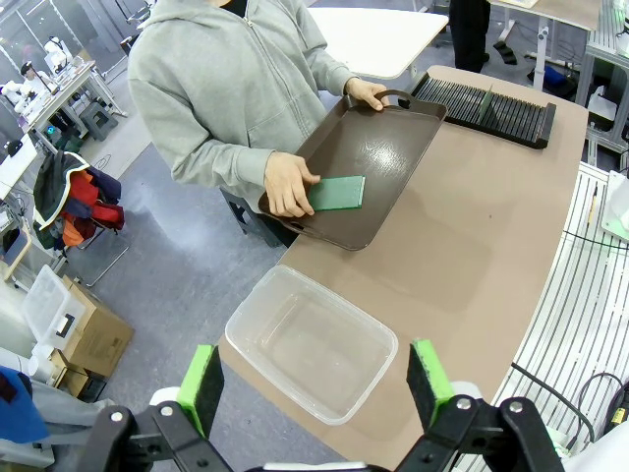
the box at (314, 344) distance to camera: 76 centimetres
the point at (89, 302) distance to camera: 174 centimetres
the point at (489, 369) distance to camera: 61 centimetres
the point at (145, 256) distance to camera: 235 centimetres
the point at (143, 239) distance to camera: 245 centimetres
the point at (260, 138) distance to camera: 80 centimetres
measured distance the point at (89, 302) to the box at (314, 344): 164 centimetres
